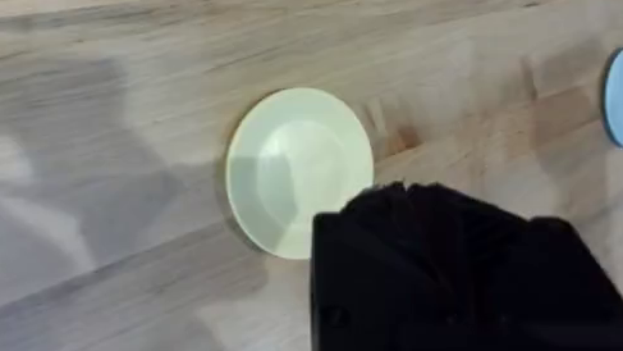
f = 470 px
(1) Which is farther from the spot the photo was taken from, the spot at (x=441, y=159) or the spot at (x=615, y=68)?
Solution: It would be the spot at (x=615, y=68).
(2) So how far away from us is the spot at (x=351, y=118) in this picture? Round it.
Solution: I'd estimate 13 in.
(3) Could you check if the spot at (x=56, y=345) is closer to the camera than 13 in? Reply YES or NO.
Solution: YES
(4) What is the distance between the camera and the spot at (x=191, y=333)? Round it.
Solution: Estimated at 11 in.
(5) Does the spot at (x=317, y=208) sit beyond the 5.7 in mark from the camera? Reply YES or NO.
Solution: YES
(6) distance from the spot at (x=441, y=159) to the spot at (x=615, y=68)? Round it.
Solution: Around 11 in.
